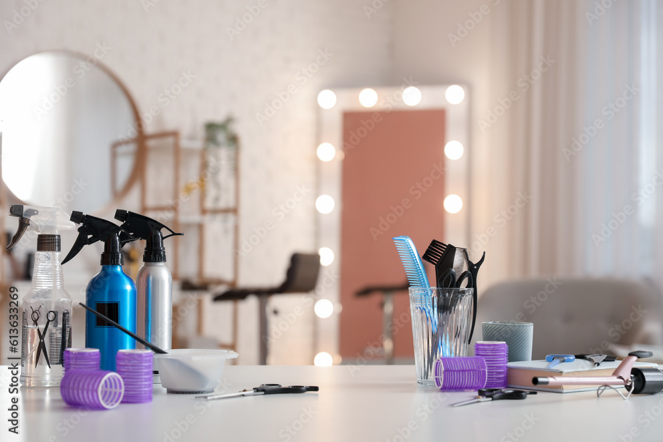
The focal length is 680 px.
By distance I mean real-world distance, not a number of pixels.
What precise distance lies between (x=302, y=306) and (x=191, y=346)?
36.4 inches

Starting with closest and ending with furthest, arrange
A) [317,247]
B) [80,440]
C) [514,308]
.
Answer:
[80,440] → [514,308] → [317,247]

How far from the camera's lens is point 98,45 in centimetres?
382

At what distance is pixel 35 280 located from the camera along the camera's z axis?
952 millimetres

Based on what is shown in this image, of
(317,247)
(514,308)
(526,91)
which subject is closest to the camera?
(514,308)

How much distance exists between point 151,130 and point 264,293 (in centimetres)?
133

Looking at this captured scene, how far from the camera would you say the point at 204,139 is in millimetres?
4123

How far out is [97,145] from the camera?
12.3 ft

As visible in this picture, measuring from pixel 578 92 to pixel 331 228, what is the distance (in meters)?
1.74

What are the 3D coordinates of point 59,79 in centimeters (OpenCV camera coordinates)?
(-146, -76, 364)

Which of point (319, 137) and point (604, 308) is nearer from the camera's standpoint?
point (604, 308)

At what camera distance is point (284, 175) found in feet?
14.7

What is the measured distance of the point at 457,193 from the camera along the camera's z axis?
422 cm

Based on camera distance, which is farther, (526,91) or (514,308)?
(526,91)

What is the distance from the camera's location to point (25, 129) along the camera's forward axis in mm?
3507

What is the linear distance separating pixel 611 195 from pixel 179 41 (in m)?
2.64

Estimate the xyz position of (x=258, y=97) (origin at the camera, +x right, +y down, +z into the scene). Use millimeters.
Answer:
(-476, -803, 4408)

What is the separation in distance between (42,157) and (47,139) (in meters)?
0.10

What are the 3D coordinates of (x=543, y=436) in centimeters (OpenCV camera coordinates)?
(21, 22, 68)

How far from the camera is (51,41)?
3648 mm

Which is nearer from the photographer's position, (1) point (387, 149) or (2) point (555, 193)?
(2) point (555, 193)

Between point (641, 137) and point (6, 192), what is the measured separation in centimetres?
310

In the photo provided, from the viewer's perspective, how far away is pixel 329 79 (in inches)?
181
